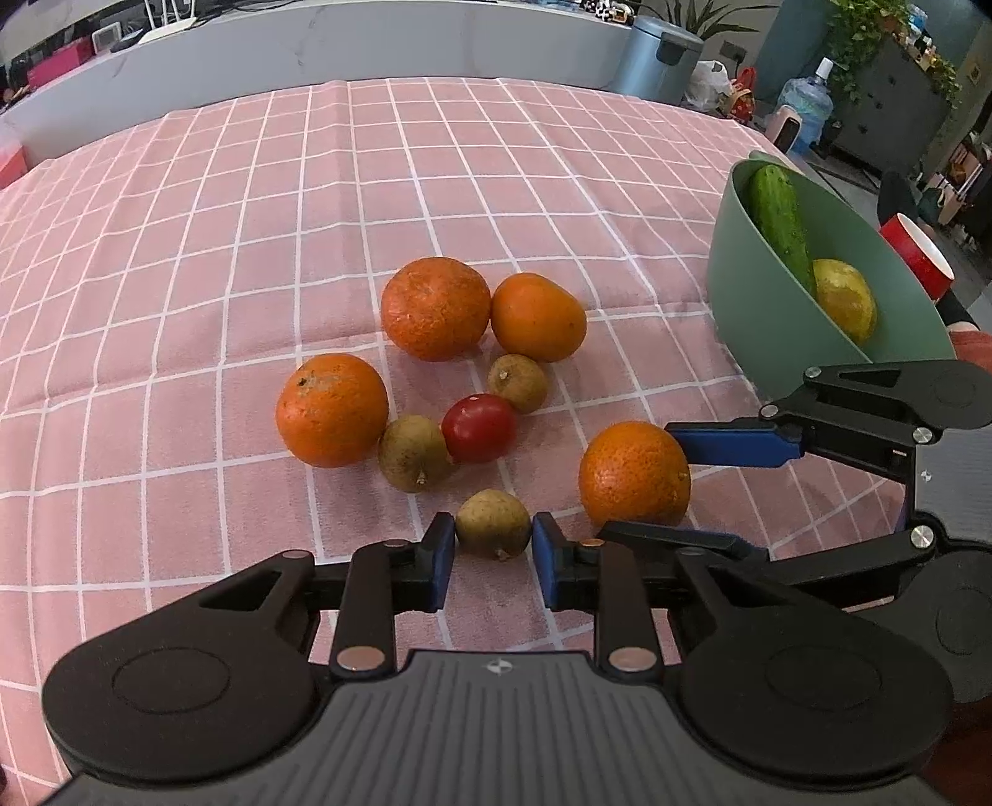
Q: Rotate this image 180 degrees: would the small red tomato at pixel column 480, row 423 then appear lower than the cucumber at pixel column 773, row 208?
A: no
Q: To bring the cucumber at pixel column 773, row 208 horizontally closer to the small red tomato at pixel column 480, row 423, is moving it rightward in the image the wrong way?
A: yes
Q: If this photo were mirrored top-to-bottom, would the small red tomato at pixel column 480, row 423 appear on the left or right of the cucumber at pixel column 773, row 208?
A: left
